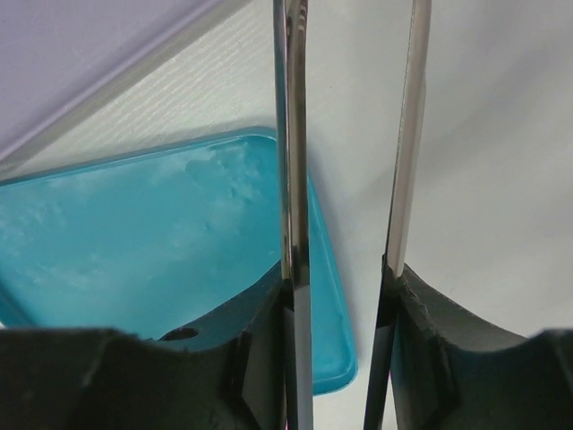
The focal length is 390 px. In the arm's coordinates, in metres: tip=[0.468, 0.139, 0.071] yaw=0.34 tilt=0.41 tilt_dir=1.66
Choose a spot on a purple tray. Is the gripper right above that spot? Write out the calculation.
Purple tray: at (60, 53)
Spot straight below the gripper: (329, 195)
Error right in the image ~ -0.110 m
Error up in the image ~ 0.071 m
Image right, in the arm's axes = (cos(yaw), sin(yaw)) = (cos(0.34), sin(0.34)) = (0.943, 0.333)
Image up, in the arm's axes = (-sin(yaw), cos(yaw)) = (-0.333, 0.943)
Move = error right * image right + error up * image up = -0.110 * (0.943, 0.333) + 0.071 * (-0.333, 0.943) = (-0.127, 0.030) m
New position = tip + move = (0.468, 0.139) + (-0.127, 0.030) = (0.341, 0.169) m
Distance to move = sqrt((-0.127)**2 + 0.030**2) = 0.130 m
Lined up (within 0.02 m)? 0.130 >= 0.02, so no
